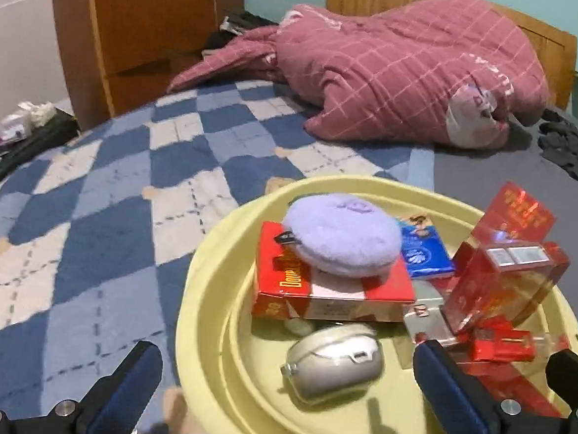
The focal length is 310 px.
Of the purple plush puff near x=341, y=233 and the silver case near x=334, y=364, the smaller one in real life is the silver case.
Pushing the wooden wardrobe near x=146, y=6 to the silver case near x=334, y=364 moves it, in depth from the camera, closer
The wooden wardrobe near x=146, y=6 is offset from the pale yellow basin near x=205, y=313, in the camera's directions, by 61.8 centimeters to the left, 117.1 centimeters up and 76.9 centimeters forward.
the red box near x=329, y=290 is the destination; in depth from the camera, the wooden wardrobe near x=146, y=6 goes closer
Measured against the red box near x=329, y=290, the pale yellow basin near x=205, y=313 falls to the left in the image.
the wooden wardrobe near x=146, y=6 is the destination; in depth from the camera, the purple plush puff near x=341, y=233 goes farther
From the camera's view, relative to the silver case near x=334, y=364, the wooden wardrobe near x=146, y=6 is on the left.
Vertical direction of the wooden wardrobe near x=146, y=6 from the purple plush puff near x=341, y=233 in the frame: up
